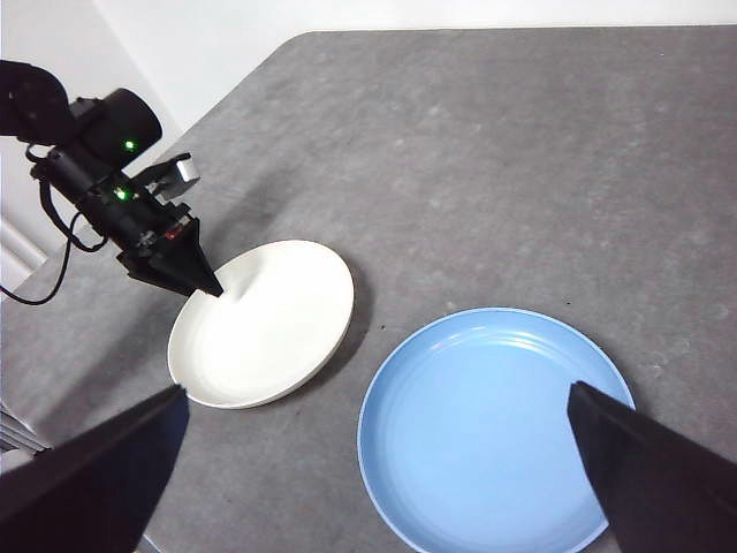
> camera to the white plate at (x=265, y=323) distance pls
(Unit: centimetres) Return JSON.
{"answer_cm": 54.2}
> How do I reposition the tool tip sideways and up or down so it's aimed at the blue plate at (x=484, y=426) (centimetres)? Return JSON. Positive means right and down.
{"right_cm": 8.1, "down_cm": 18.0}
> How far must the end effector move forward until its tips are level with the blue plate at (x=484, y=426) (centimetres)? Return JSON.
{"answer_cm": 22.4}
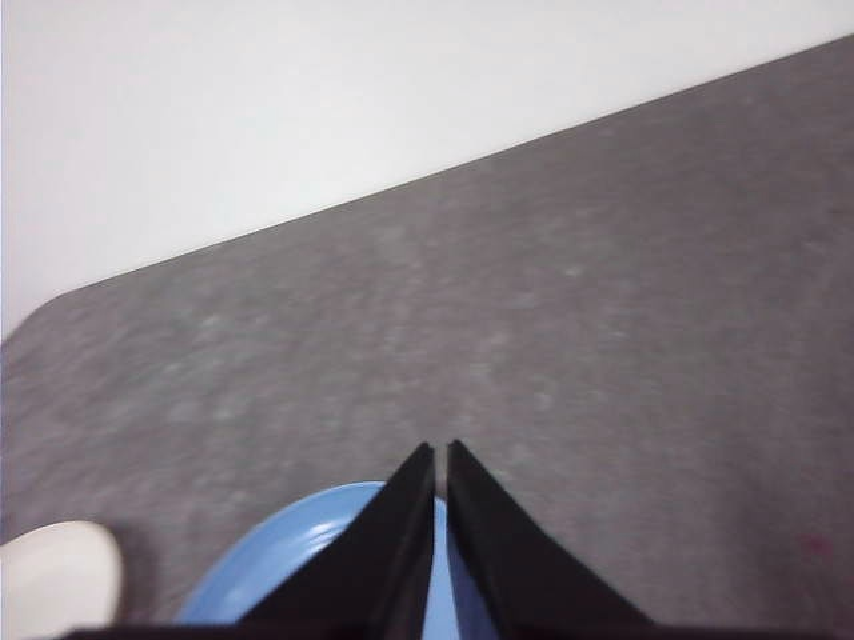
> camera to the blue plate at (x=288, y=539) distance pls
(Unit: centimetres) Return JSON.
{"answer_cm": 37.5}
> How do I reposition the tool tip sideways and up or down so it's aimed at the blue plate at (x=288, y=539) (centimetres)? Return JSON. Positive means right and down.
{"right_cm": -9.3, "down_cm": 19.2}
